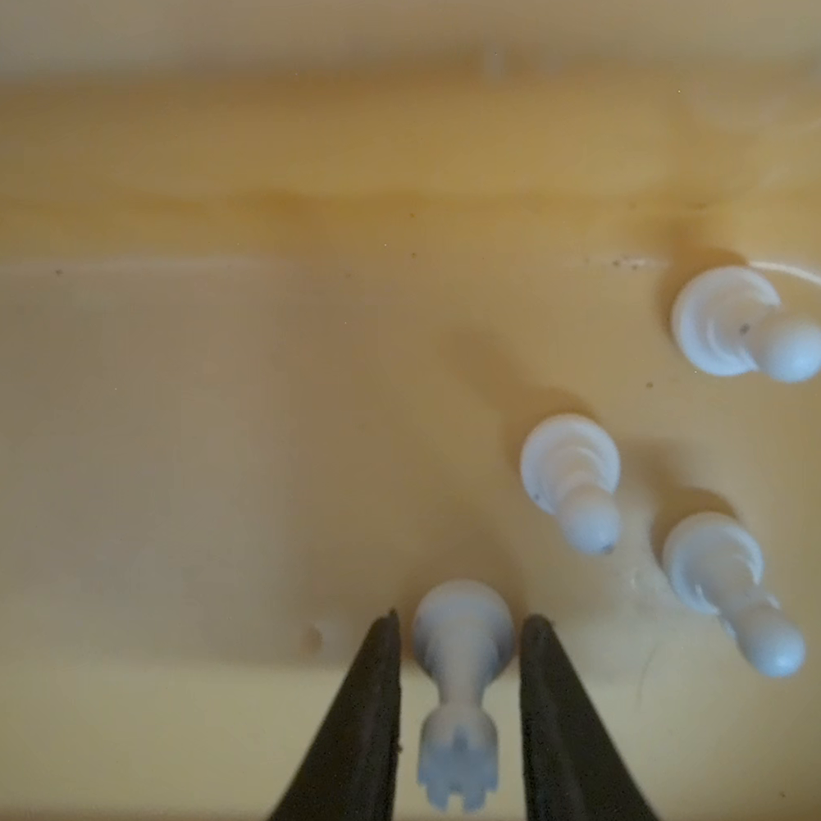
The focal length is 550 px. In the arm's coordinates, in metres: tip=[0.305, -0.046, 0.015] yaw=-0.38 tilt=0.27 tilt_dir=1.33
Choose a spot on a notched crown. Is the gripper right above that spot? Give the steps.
Notched crown: at (460, 690)
Spot straight below the gripper: (457, 657)
Offset right in the image ≈ 0.001 m
Offset up in the image ≈ 0.001 m
Image right, in the arm's axes = (cos(yaw), sin(yaw)) = (cos(-0.38), sin(-0.38)) = (0.929, -0.371)
Image up, in the arm's axes = (-sin(yaw), cos(yaw)) = (0.371, 0.929)
Move = offset right × image right + offset up × image up = 0.001 × (0.929, -0.371) + 0.001 × (0.371, 0.929) = (0.001, 0.001) m
New position = tip + move = (0.305, -0.046) + (0.001, 0.001) = (0.306, -0.045) m
Length of the move = √(0.001² + 0.001²) = 0.001 m
Lined up (within 0.02 m)? 0.001 < 0.02, so yes
